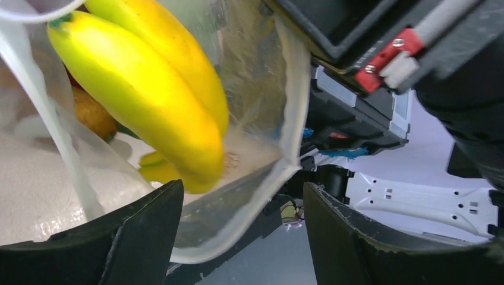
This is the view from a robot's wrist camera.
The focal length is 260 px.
> Forward gap along the approach axis between gripper tips and the yellow banana at [125, 74]? Answer in a sentence.
Projected onto the approach axis, the distance from the fingertips to the yellow banana at [125, 74] comes to 0.017m.
> From the wrist camera, does the yellow banana at [125, 74] show up left or right of the gripper? Answer in a sentence.
Relative to the end effector, the yellow banana at [125, 74] falls on the left.
